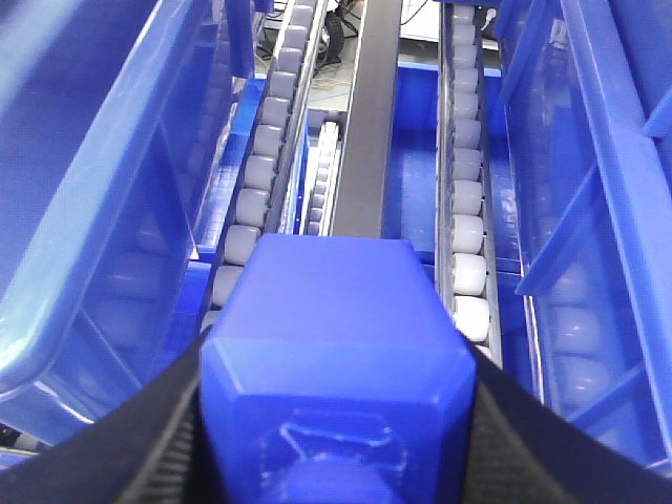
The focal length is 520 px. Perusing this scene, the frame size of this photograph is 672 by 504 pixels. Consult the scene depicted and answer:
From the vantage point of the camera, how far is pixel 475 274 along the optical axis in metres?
0.377

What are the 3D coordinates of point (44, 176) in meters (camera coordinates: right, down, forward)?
(-0.220, -0.044, 0.395)

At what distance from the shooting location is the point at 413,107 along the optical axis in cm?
110.4

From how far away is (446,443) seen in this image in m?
0.082

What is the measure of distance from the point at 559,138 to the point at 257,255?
25.5 cm

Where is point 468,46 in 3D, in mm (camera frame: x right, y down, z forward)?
(132, -190, 529)

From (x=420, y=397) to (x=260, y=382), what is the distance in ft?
0.079

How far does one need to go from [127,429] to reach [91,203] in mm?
137

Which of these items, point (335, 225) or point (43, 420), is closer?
point (43, 420)

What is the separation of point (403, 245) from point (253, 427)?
7.9 cm

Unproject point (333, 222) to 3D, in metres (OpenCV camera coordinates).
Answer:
(-0.003, -0.009, 0.370)

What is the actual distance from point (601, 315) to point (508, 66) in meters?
0.286

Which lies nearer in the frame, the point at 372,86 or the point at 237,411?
the point at 237,411

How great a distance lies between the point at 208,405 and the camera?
0.084m

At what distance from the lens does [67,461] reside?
0.209ft

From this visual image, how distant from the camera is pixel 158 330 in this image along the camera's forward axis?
0.308 meters

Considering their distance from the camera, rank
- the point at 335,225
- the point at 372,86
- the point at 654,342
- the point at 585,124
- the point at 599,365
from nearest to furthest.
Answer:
the point at 654,342
the point at 599,365
the point at 585,124
the point at 335,225
the point at 372,86

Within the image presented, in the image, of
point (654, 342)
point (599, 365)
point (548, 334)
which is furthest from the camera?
point (548, 334)

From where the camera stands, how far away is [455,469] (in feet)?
0.281

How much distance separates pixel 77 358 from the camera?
19.8 centimetres

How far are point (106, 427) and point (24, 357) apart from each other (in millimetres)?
106

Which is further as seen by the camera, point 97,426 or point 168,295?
point 168,295

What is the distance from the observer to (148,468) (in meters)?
0.064
